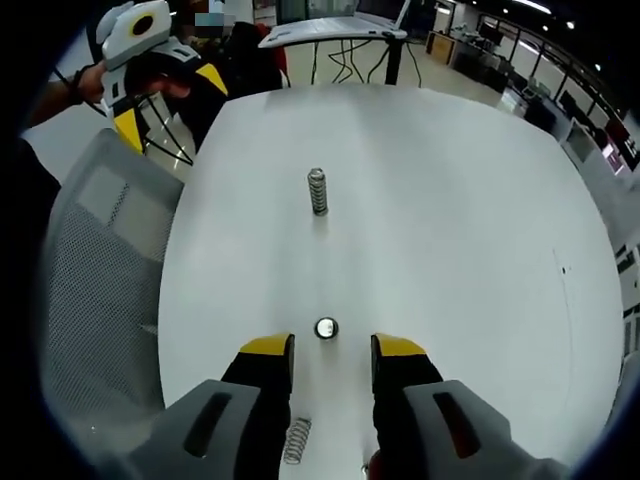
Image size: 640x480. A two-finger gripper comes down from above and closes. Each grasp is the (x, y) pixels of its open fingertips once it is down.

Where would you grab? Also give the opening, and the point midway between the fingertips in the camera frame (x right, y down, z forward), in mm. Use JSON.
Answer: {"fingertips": [[301, 214], [335, 178]], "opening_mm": 55, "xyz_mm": [-9, -48, 201]}

